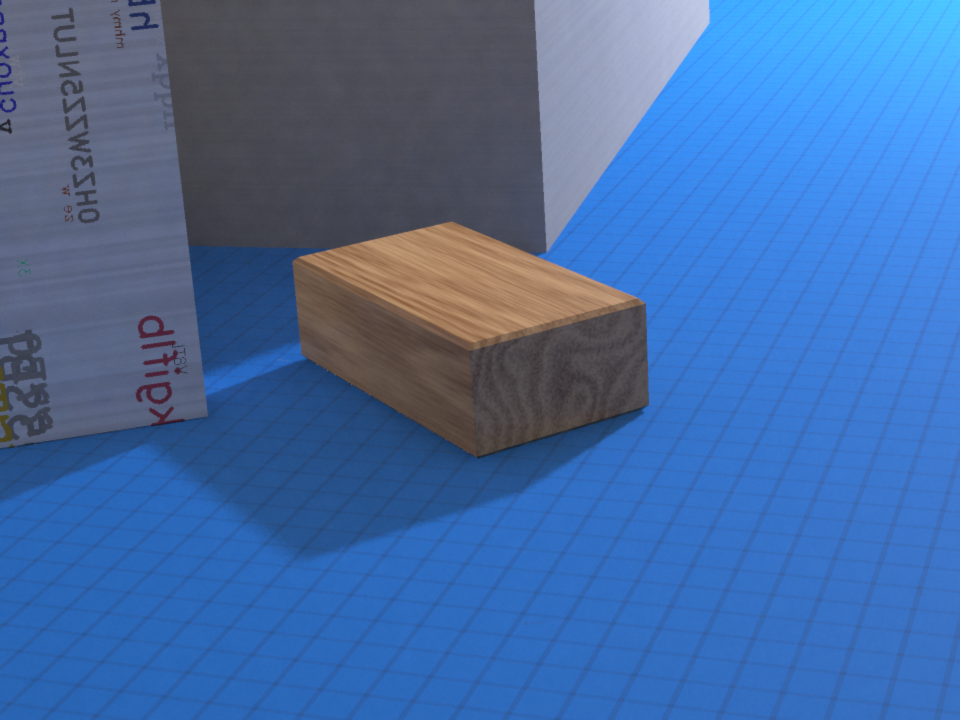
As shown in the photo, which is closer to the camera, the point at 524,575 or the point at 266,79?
the point at 524,575

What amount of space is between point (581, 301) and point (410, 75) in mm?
170

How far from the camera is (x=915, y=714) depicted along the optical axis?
0.39 m

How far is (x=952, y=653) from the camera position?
41.2 centimetres

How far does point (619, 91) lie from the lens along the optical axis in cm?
80.9

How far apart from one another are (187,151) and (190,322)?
17.2 cm

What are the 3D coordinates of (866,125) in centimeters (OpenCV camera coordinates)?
(16.1, -9.8, 82.6)

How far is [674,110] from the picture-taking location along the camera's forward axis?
0.87 metres

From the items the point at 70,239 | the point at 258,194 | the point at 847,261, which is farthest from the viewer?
the point at 258,194

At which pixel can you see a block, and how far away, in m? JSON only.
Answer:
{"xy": [473, 336], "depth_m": 0.515}

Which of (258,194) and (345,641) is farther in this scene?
(258,194)

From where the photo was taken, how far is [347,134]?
690 mm

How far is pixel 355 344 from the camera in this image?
0.57 metres

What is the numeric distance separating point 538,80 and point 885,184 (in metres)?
0.15

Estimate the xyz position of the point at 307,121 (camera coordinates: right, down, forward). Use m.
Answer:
(-0.060, -0.083, 0.692)

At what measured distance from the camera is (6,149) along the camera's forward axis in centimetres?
52.1

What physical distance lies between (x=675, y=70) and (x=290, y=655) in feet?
1.87

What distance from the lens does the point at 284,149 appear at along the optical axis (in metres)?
0.70
